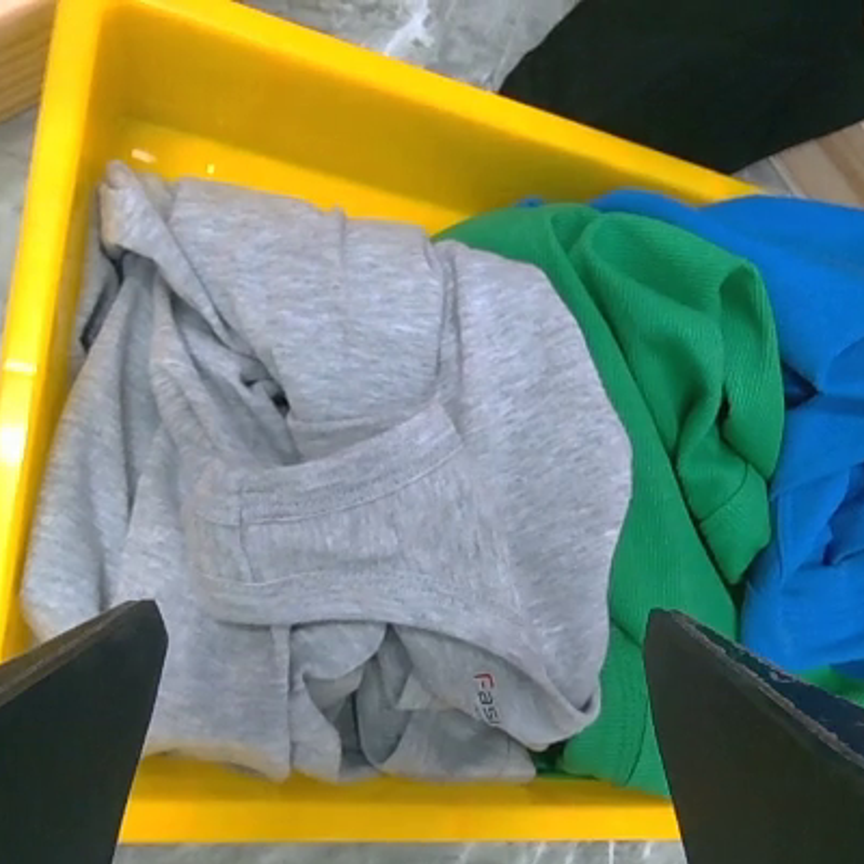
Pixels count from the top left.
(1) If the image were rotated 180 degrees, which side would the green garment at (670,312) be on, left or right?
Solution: left
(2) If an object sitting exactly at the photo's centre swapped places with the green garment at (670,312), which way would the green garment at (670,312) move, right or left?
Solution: left
